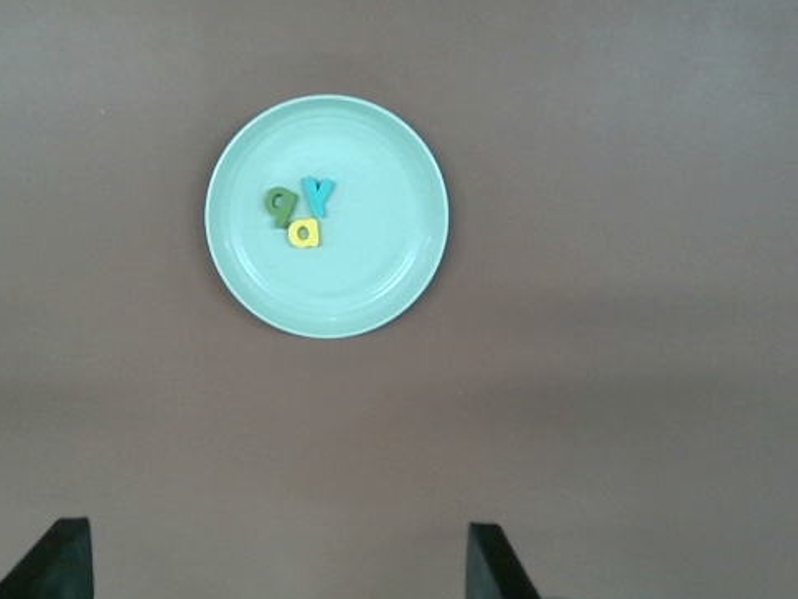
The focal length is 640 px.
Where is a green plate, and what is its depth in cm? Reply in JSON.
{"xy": [373, 278], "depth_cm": 55.4}
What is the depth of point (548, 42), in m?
0.512
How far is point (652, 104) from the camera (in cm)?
52.3
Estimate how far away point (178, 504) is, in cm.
61.5
